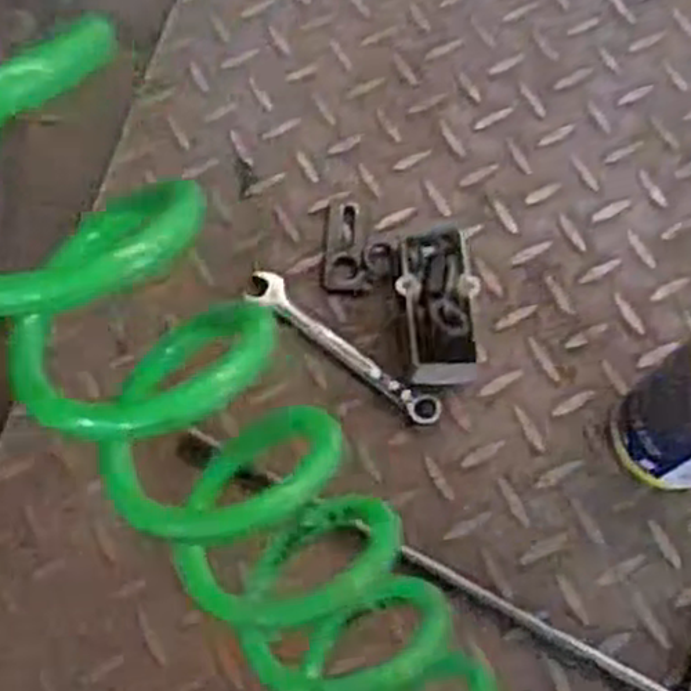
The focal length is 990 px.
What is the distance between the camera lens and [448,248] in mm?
616

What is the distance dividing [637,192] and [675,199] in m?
0.023

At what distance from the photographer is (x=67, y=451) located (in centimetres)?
54.6

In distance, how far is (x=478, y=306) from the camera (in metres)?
0.610

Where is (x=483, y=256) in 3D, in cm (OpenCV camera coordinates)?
(8.2, -5.3, 62.3)

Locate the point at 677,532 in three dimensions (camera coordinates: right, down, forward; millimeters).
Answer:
(184, 105, 572)

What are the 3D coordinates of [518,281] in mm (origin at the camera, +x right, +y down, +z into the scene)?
(103, -38, 621)

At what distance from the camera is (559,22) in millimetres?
695

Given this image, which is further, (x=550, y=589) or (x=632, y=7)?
(x=632, y=7)

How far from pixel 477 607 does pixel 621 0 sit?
16.59 inches

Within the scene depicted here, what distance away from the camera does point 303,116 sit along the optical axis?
65.7cm

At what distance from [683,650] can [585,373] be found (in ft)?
0.531

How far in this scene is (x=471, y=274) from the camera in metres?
0.604

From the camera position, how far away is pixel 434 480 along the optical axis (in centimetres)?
56.8

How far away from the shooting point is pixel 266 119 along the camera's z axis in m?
0.653

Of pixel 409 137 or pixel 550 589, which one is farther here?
pixel 409 137

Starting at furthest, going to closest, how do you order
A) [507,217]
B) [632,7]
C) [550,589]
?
1. [632,7]
2. [507,217]
3. [550,589]

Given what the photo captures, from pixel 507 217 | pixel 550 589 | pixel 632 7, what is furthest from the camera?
pixel 632 7

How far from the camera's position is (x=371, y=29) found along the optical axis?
686 mm

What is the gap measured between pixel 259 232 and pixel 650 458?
262 millimetres

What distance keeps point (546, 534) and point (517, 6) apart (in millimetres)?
357

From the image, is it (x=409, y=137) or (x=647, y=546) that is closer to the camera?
(x=647, y=546)

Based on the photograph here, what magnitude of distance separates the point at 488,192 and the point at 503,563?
0.760 feet
